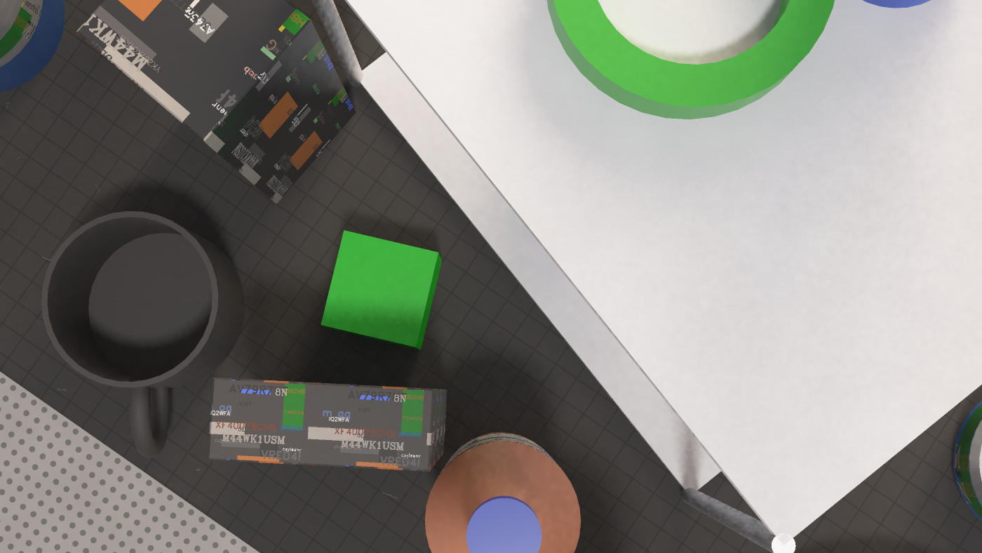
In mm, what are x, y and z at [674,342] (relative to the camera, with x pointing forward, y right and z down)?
(534, 69, 25)

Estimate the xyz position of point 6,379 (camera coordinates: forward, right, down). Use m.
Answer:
(1.428, -0.489, 0.104)

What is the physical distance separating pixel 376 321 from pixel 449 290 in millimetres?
66

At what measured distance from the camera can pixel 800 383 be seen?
0.53 m

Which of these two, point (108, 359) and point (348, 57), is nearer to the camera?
point (348, 57)

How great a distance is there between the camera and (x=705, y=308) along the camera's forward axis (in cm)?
53.5

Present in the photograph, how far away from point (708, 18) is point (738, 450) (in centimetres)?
16.5

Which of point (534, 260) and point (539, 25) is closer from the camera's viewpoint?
point (539, 25)

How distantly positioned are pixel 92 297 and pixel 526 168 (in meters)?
0.35

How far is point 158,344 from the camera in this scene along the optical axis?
0.79 meters

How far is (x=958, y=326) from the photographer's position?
0.54 metres

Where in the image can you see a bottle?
[502, 500]

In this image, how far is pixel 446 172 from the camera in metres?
0.79

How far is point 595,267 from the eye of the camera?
1.761ft

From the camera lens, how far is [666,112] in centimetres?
53.2

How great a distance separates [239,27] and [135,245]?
9.07 inches

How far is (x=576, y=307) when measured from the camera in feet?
2.58

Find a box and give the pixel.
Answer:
(231, 78)

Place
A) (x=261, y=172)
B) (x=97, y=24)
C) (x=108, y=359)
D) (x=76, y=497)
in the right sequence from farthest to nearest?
(x=76, y=497) → (x=108, y=359) → (x=261, y=172) → (x=97, y=24)
